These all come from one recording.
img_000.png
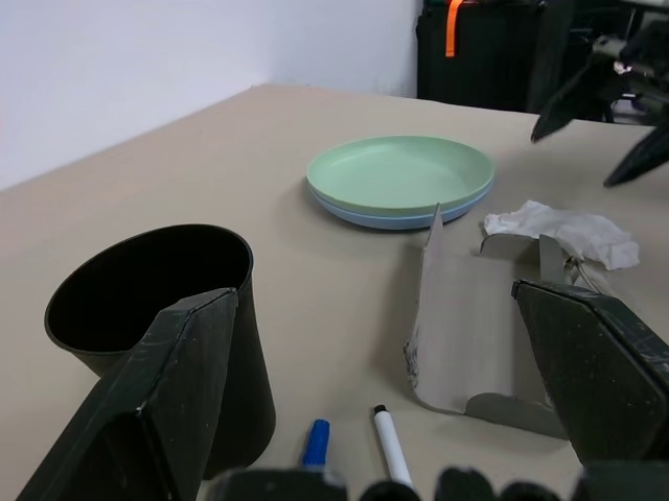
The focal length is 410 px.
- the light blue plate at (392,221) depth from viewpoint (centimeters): 36.5
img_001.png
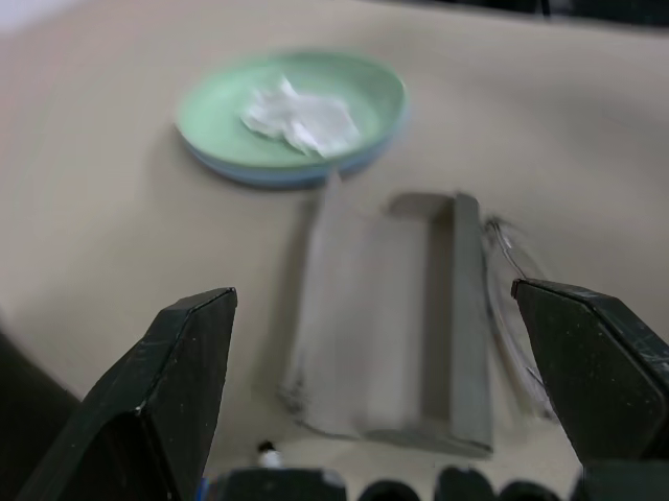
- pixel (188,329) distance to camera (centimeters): 7.3
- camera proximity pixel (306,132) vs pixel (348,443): pixel (348,443)
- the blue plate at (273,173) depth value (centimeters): 29.9
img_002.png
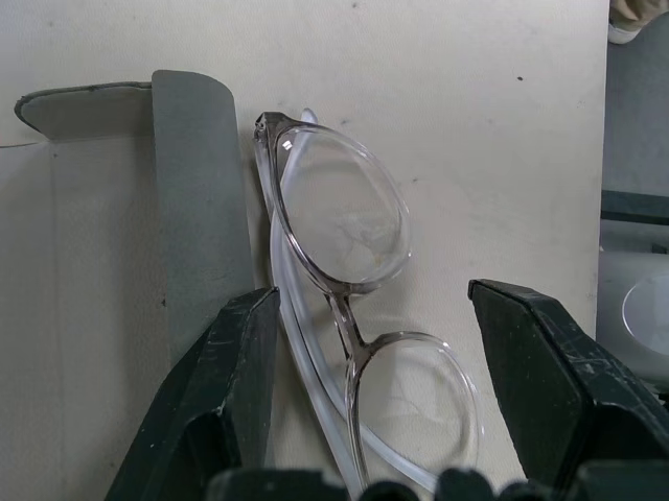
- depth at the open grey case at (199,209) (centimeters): 10.3
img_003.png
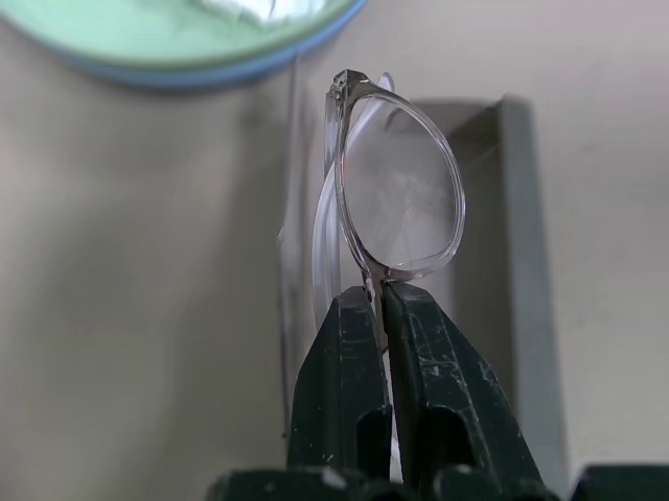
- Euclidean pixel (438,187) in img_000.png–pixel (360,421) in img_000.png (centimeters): 26.7
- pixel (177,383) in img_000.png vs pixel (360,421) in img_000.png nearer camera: pixel (177,383) in img_000.png
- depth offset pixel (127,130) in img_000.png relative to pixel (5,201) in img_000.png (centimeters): 19.1
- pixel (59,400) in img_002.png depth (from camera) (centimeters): 10.8
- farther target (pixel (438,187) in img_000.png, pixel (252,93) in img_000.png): pixel (252,93) in img_000.png
